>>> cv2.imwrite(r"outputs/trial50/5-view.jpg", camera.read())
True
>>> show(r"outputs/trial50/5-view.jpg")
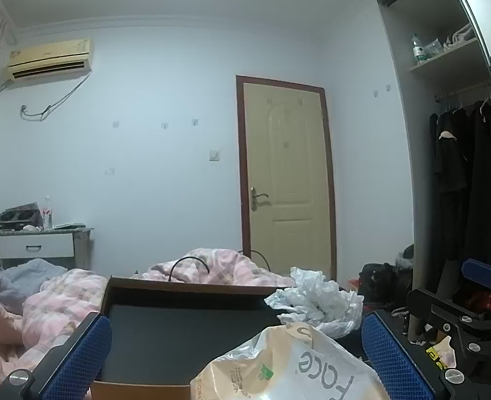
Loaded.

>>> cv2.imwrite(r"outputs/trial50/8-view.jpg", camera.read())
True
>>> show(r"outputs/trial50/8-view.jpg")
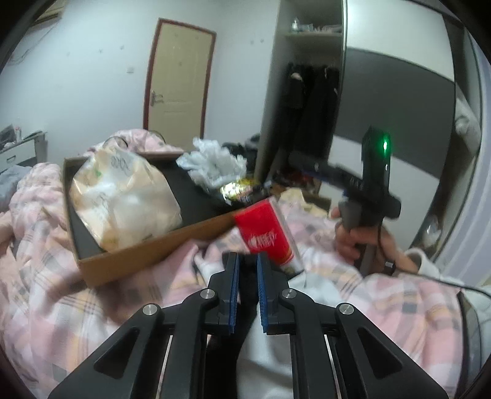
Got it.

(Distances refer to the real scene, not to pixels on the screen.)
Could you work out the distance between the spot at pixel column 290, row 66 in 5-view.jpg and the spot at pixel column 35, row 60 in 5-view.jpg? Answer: 2.4 m
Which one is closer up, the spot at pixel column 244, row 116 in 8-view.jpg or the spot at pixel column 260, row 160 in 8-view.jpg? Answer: the spot at pixel column 260, row 160 in 8-view.jpg
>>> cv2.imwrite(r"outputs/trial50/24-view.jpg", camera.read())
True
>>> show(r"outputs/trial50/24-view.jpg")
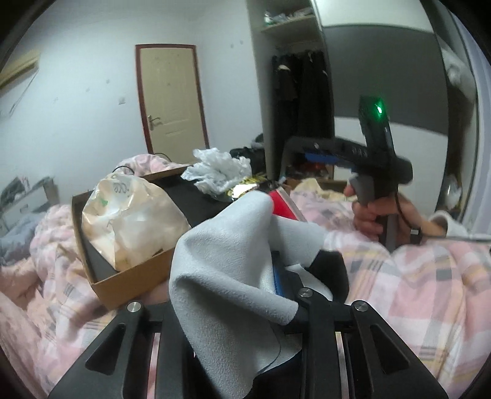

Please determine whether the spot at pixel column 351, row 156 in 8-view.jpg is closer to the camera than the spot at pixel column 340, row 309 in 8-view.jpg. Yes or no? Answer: no
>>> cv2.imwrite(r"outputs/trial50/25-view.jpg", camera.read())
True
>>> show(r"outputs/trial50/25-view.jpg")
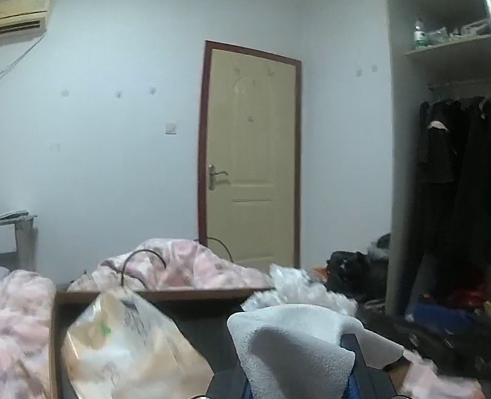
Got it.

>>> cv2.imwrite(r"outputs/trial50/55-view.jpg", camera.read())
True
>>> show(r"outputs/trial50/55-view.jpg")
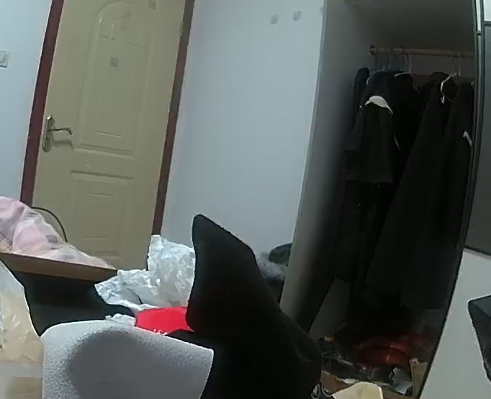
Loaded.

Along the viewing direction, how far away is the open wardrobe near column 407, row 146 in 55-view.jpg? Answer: 1.3 m
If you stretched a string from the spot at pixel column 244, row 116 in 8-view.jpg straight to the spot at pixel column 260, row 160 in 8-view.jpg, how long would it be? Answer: 0.9 m
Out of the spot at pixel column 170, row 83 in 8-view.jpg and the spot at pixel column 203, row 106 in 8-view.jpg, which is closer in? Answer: the spot at pixel column 170, row 83 in 8-view.jpg
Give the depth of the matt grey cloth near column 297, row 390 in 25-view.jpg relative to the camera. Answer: 0.1 m
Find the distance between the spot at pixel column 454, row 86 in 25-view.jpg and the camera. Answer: 1.3 m
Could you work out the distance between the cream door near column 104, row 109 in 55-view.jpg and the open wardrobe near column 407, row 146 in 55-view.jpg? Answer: 1.7 m
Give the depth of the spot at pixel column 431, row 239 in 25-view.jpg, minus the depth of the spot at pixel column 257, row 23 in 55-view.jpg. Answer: -1.2 m
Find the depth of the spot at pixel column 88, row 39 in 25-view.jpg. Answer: 2.0 m
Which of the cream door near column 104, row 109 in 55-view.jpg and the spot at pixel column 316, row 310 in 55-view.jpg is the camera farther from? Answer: the cream door near column 104, row 109 in 55-view.jpg
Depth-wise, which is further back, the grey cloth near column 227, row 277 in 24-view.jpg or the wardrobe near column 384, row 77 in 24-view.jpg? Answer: the wardrobe
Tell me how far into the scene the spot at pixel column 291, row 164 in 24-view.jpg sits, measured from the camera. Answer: 1.6 m
